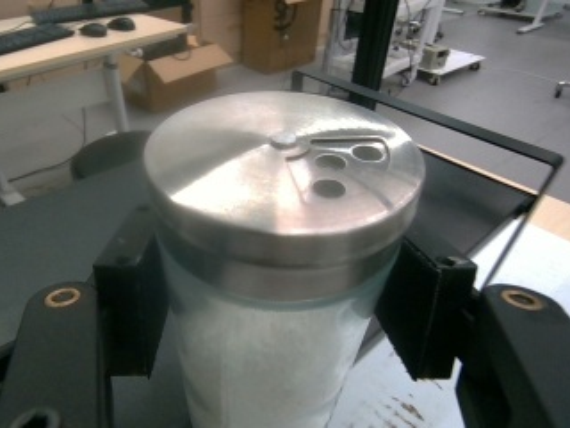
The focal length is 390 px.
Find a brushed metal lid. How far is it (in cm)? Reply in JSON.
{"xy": [287, 172], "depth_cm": 5.5}
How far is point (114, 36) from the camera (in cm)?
125.0
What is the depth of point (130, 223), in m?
0.08
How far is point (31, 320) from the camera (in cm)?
6.2
